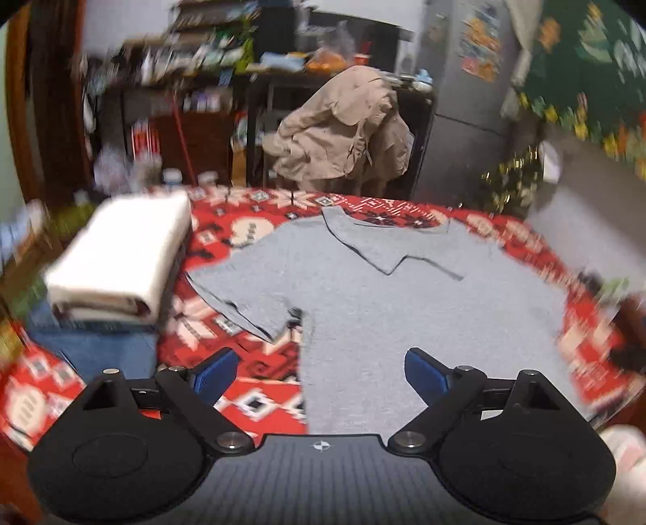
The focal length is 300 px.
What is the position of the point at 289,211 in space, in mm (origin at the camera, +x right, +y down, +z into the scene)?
(-59, -131, 539)

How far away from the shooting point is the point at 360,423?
0.251 meters

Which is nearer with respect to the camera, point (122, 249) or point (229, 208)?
point (122, 249)

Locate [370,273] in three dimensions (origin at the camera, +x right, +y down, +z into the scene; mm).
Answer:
(69, -14, 422)

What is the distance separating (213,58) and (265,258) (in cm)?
163.7

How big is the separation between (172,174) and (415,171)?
151.1cm

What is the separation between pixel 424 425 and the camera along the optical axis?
0.065 metres

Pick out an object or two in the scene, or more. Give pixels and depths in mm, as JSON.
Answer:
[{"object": "grey polo shirt", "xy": [387, 299], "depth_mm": 385}, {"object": "red patterned tablecloth", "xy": [258, 383], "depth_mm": 273}]

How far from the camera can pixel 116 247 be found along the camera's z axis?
11.22 inches

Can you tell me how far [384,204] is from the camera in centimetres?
61.8

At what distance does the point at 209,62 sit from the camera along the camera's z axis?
1288mm

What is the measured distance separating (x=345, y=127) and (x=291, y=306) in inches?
34.92

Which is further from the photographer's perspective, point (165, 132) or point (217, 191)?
point (165, 132)

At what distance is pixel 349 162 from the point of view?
1.020m

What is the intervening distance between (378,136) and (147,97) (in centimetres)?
150.5

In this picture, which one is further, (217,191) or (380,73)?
(380,73)

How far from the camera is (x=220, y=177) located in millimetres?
1736

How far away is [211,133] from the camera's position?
154.6 centimetres
